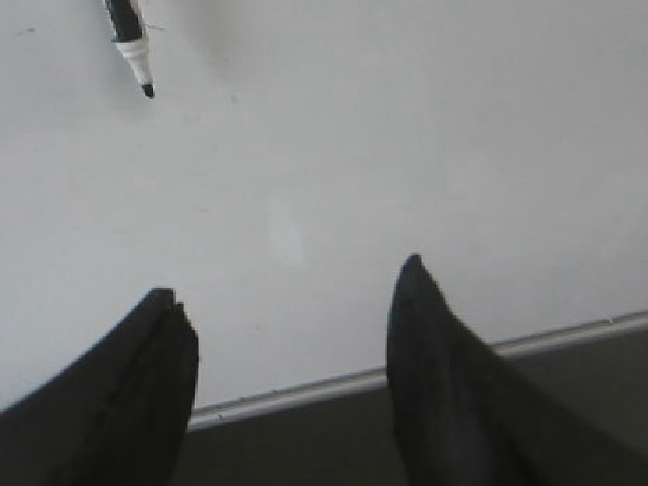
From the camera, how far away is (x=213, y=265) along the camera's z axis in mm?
407

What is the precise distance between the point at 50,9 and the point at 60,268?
14.9 cm

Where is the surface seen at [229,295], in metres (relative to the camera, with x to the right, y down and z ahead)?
(-0.058, 0.032, 0.421)

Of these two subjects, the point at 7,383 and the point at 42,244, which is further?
the point at 7,383

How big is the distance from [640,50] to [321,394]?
11.53 inches

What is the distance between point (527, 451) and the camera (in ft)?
0.249

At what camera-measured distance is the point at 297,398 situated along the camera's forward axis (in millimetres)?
481

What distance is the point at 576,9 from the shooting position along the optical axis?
359mm

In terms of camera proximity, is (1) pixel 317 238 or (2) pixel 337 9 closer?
(2) pixel 337 9

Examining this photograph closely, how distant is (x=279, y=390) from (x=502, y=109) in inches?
9.30

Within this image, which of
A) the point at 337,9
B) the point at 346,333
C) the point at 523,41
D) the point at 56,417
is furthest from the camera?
the point at 346,333

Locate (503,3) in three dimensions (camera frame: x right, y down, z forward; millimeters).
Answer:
(93, -124, 349)

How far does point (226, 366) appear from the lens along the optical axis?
45.4 cm

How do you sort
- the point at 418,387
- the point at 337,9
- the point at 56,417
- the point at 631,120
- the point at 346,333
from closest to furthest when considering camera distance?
the point at 56,417 < the point at 418,387 < the point at 337,9 < the point at 631,120 < the point at 346,333

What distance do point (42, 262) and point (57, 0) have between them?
0.490 feet

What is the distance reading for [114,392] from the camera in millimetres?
84

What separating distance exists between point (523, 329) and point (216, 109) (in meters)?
0.270

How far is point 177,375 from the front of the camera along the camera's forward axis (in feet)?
0.374

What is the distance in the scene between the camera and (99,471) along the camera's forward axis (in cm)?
7.6

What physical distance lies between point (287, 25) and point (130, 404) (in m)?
0.278

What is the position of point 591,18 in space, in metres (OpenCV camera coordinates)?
(0.142, -0.119, 0.363)

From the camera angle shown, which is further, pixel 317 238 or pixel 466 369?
pixel 317 238

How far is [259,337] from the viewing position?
0.445m
